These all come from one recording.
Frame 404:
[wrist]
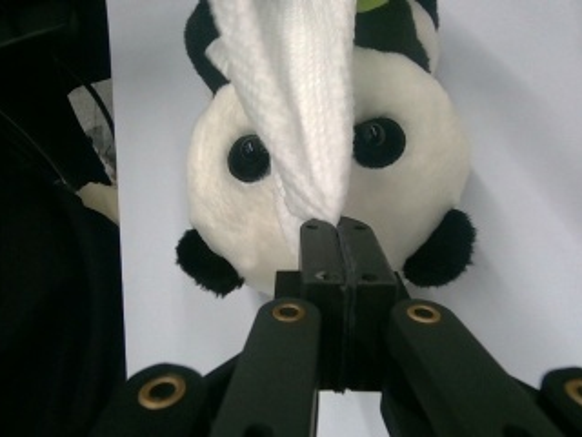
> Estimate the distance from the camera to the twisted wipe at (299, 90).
Estimated at 14.5 cm.
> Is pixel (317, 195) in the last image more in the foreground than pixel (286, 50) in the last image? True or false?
true
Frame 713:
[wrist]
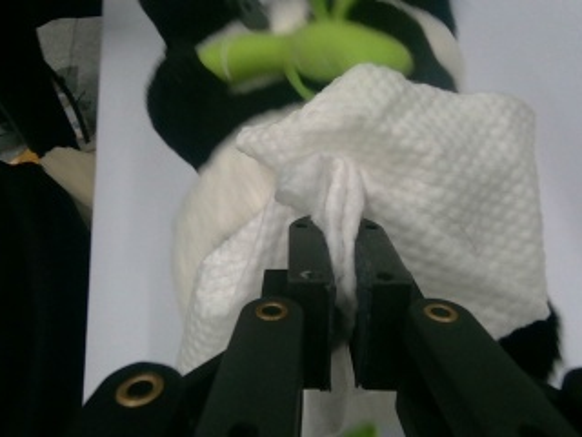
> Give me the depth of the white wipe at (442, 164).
Approximately 10.5 cm.
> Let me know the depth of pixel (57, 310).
Looks like 29.5 cm.
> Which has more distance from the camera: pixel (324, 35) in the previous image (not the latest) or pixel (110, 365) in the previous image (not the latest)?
Farther: pixel (110, 365) in the previous image (not the latest)
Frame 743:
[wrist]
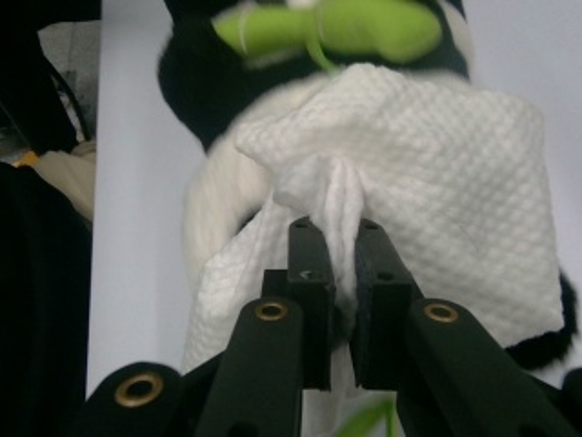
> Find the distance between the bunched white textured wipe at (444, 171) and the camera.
About 10.5 cm.
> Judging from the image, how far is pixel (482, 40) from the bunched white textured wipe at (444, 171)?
23.9 cm or so.
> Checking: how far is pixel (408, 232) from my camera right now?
Close to 10.0 cm.
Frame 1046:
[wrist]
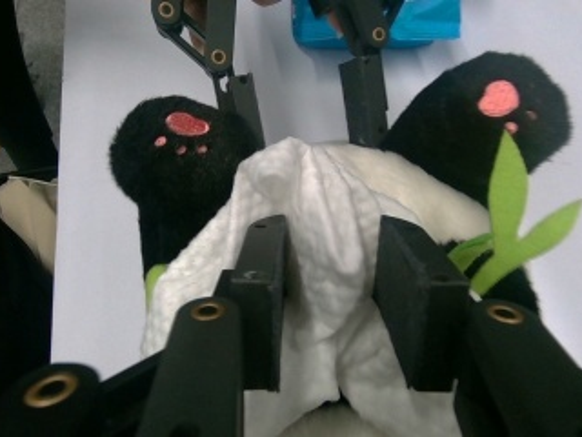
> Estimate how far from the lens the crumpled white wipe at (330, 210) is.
Approximately 9.4 cm.
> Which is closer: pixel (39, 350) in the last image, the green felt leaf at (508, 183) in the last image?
It looks like the green felt leaf at (508, 183) in the last image is nearer.
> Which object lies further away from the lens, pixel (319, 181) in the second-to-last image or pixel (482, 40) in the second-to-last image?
Farther: pixel (482, 40) in the second-to-last image
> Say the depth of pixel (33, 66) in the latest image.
I'd say 118.6 cm.
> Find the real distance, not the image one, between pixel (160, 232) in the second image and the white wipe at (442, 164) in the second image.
Roughly 18.4 cm in a straight line.
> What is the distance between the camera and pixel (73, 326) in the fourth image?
21.0 cm.
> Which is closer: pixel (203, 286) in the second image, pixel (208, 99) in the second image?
Pixel (203, 286) in the second image is closer to the camera.
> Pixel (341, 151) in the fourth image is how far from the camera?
The depth is 13.9 cm.
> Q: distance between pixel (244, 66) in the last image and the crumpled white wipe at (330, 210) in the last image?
I get 23.6 cm.
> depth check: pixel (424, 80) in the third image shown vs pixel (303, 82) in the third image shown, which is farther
That's pixel (303, 82) in the third image shown.
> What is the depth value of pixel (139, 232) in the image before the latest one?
Looks like 23.9 cm.
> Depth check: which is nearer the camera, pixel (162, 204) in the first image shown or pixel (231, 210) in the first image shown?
It's pixel (231, 210) in the first image shown.
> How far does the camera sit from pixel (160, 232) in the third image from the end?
Its depth is about 24.3 cm.
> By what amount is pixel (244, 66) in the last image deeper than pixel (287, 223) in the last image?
19.9 cm behind.
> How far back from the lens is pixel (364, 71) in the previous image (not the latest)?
I'd estimate 11.8 cm.
